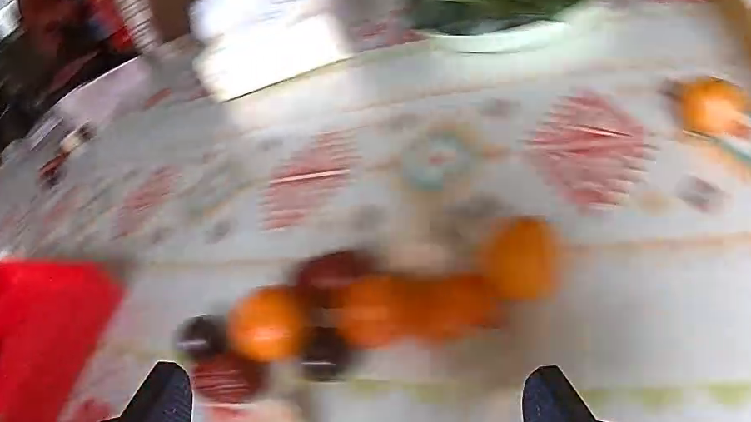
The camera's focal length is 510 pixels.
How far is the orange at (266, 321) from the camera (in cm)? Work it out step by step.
Physical span ≈ 3.3 cm
Opposite edges: (260, 289), (274, 359)
Span in the image = √((274 − 260)² + (359 − 289)²) = 71 px
Distance = focal length × physical span ÷ span in the image = 510 × 3.3 ÷ 71 = 23.7 cm
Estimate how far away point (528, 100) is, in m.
0.30
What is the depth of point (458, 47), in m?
0.37
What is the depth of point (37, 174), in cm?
68.7
